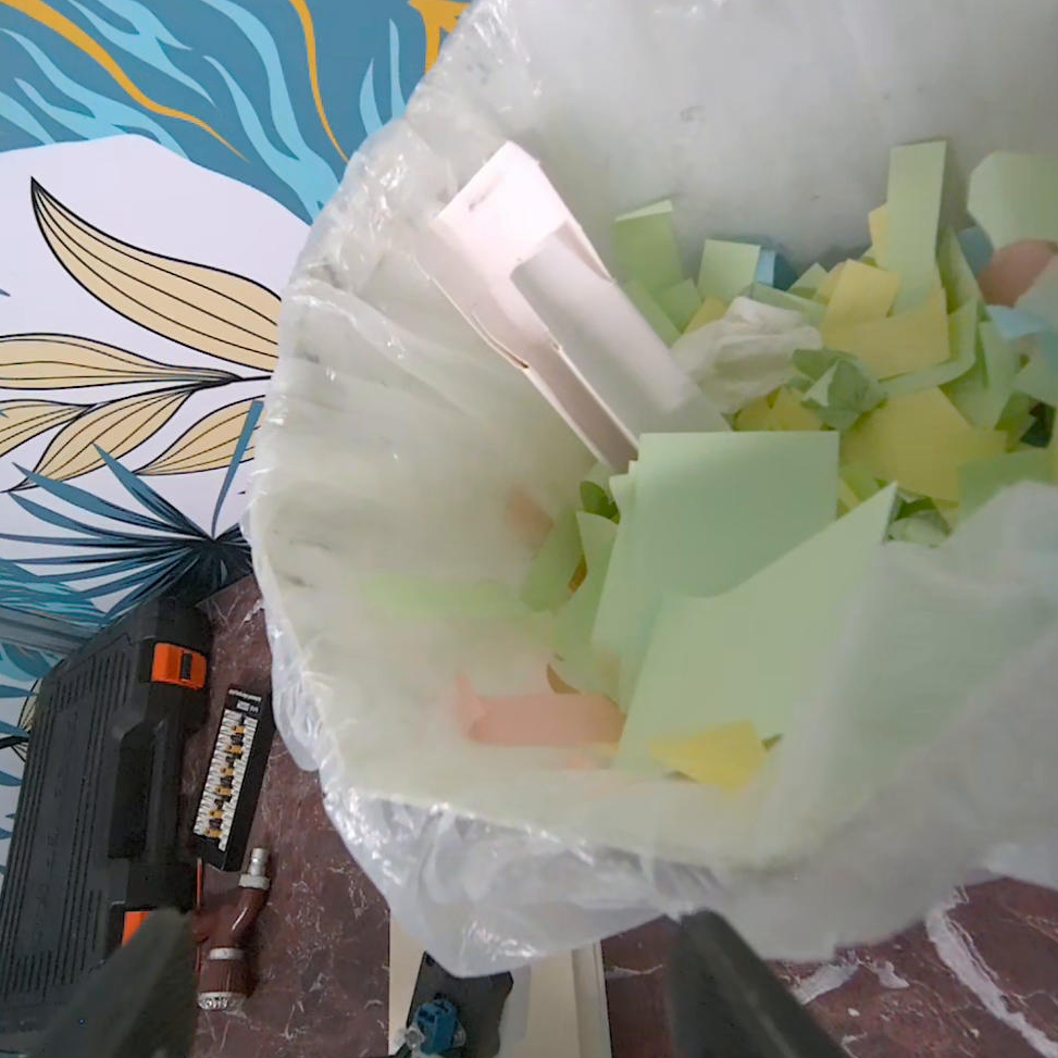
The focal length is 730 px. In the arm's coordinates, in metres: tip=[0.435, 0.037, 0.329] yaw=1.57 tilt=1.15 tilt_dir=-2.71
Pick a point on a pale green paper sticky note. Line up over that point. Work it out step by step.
Pale green paper sticky note: at (1035, 198)
Going straight down, the gripper lands at: (956, 971)
Gap right in the image ≈ 0.094 m
Gap up in the image ≈ 0.121 m
Image right, in the arm's axes = (cos(yaw), sin(yaw)) = (cos(1.57), sin(1.57)) = (0.001, 1.000)
Image up, in the arm's axes = (-sin(yaw), cos(yaw)) = (-1.000, 0.001)
Move = gap right × image right + gap up × image up = 0.094 × (0.001, 1.000) + 0.121 × (-1.000, 0.001) = (-0.121, 0.094) m
Goal = tip + move = (0.435, 0.037) + (-0.121, 0.094) = (0.314, 0.131) m
Length of the move = √((-0.121)² + 0.094²) = 0.153 m
Already lined up (within 0.02 m)? 0.153 ≥ 0.02, so no
